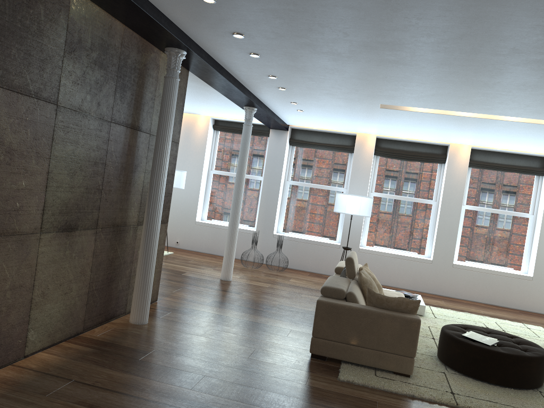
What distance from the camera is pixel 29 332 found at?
3.72m

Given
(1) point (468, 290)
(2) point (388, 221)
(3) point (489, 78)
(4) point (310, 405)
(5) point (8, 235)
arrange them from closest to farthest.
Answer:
(5) point (8, 235) → (4) point (310, 405) → (3) point (489, 78) → (1) point (468, 290) → (2) point (388, 221)

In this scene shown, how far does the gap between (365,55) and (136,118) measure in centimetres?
236

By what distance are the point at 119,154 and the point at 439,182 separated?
7101 mm

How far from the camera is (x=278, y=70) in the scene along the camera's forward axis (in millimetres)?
5559

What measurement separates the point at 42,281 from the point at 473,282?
26.2ft

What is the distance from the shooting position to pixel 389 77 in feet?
17.0

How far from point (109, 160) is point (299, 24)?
7.00 ft

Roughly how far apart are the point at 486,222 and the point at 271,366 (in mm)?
6840

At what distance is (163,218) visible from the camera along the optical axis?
5.75 m

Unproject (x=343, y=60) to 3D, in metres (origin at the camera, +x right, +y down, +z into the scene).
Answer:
(0.72, -1.45, 4.77)

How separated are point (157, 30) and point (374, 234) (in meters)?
6.86

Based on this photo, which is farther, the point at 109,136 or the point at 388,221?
the point at 388,221

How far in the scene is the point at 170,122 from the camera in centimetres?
492

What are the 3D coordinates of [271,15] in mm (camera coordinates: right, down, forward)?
(-6, -1533, 3825)

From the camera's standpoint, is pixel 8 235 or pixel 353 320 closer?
pixel 8 235

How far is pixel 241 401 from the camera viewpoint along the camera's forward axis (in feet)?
11.5

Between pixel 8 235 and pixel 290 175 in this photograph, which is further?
pixel 290 175

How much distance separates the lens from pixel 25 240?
3.52m

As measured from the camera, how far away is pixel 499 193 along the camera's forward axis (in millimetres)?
9460

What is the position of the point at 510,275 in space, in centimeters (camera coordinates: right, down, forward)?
(458, 137, 906)

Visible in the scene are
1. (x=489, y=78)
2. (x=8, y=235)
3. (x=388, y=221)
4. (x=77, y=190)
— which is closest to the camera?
(x=8, y=235)

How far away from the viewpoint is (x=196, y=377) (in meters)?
3.82
